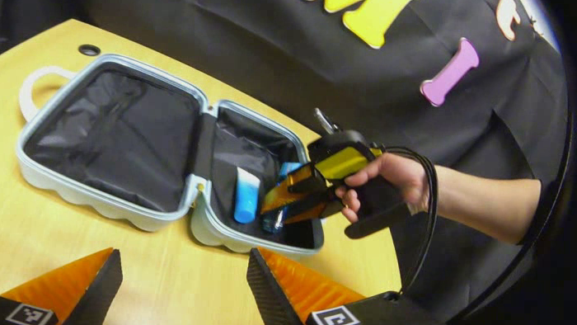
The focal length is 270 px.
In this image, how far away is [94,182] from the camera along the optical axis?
22.9cm

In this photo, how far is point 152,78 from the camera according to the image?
399mm

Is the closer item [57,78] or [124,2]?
[57,78]

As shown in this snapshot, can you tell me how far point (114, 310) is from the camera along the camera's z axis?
0.198 m

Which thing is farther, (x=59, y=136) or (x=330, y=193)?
(x=330, y=193)

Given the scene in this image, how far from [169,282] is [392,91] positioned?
835mm

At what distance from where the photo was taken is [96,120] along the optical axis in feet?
0.923

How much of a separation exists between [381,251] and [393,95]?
54.6cm

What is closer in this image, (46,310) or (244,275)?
(46,310)

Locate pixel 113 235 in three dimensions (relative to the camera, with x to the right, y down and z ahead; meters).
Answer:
(-0.198, 0.105, 0.251)

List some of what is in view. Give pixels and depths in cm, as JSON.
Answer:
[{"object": "pale blue suitcase", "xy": [39, 170], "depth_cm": 17.6}, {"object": "white-and-blue tube", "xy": [246, 194], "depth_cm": 43.6}]

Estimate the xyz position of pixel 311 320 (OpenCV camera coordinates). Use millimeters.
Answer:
(14, 64, 81)

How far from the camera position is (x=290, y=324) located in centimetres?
8.5

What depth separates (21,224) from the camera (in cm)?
16.6

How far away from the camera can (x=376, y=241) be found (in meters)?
0.755

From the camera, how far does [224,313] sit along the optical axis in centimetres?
29.6

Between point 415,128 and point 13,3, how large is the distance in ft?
4.600

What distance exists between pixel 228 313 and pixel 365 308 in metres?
0.290
